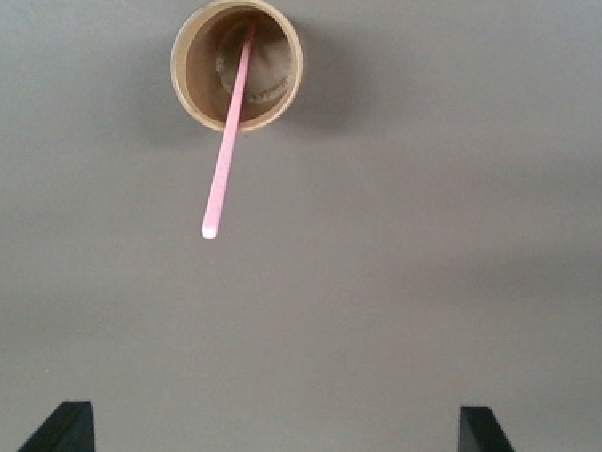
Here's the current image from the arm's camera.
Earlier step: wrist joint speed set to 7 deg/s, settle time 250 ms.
Which is further into the scene, the surface at (519, 172) or the surface at (119, 425)? Reply in plain English.
The surface at (119, 425) is further.
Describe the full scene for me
The camera looks down at a plain grey surface that is mostly empty. Near the top, left of centre, is a round tan container with a thin pink stick resting in it and sticking out over the rim. Two dark gripper fingertips show at the bottom left and bottom right, with nothing between them.
What's the distance to the surface at (385, 36) from the camera position? [cm] Reply in plain English.
About 48.3 cm.
Is the point at (228, 143) or the surface at (351, 119) the nearer one? Reply in plain English.
The point at (228, 143) is closer to the camera.
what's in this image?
A round tan cup with a pink stick leaning in it sits on a plain grey surface, with two dark gripper tips at the bottom edge.
Distance between the point at (228, 143) and the surface at (119, 425) please
[cm] Reply in plain English.
~35.4 cm
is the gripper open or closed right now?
The gripper is open.
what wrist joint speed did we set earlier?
7 deg/s
